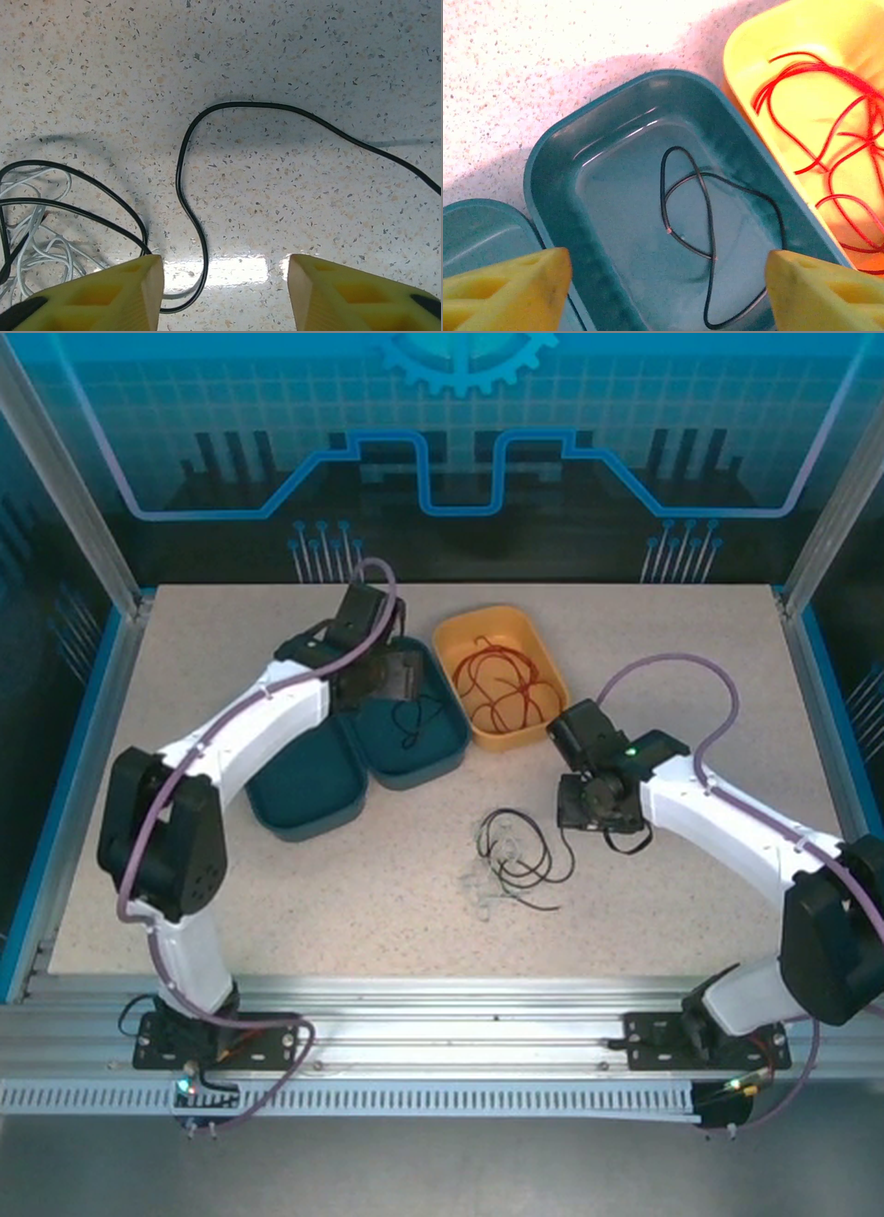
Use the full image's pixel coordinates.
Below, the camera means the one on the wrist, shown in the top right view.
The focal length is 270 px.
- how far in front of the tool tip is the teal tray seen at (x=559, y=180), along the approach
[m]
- About 0.130 m.
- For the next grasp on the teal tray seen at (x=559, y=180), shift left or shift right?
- Pretty sure it's left.
